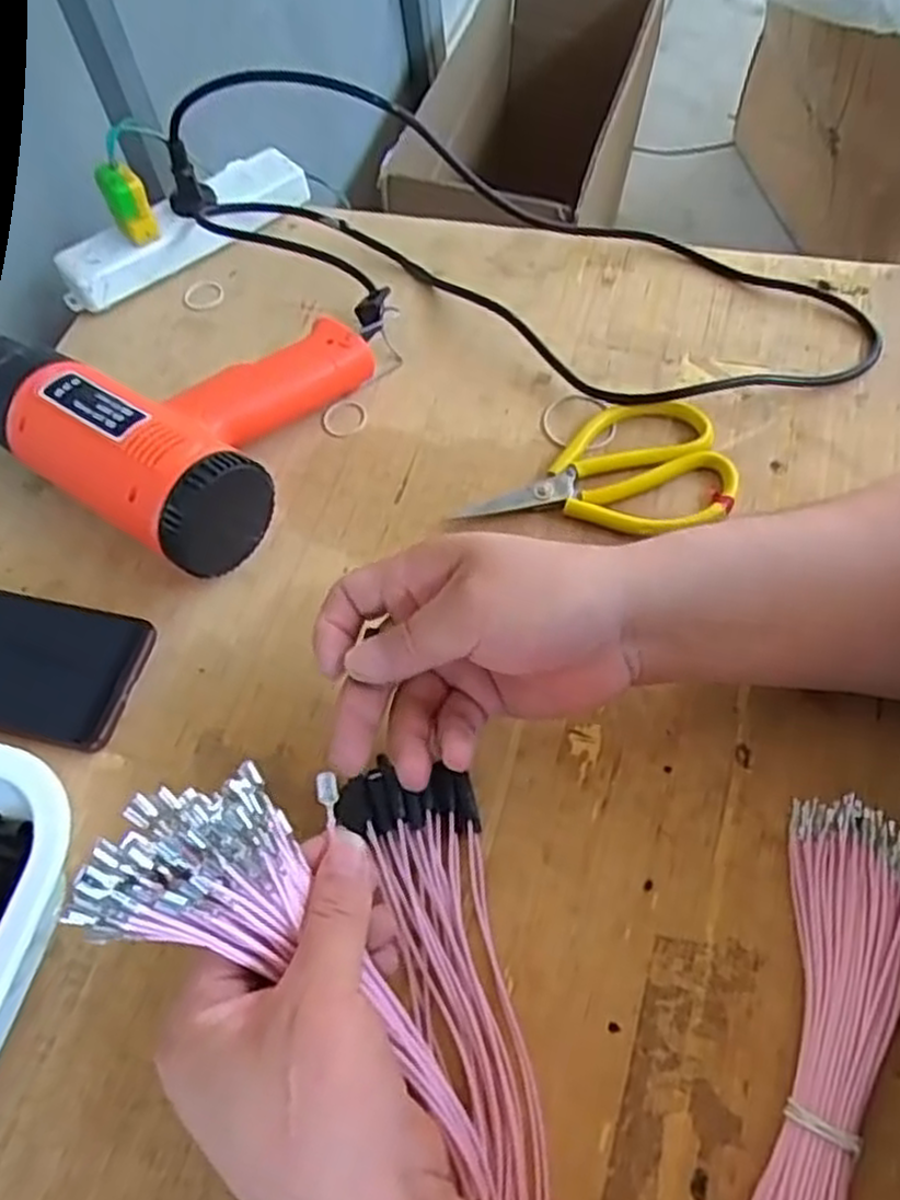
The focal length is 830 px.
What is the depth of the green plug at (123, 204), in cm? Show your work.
Opposite edges: (108, 162), (148, 244)
Real size ~ 6.3 cm
Size in the image = sqrt((148 - 108)**2 + (244 - 162)**2) = 91 px
Distance = focal length * real size / size in the image = 830 * 6.3 / 91 = 57.5 cm
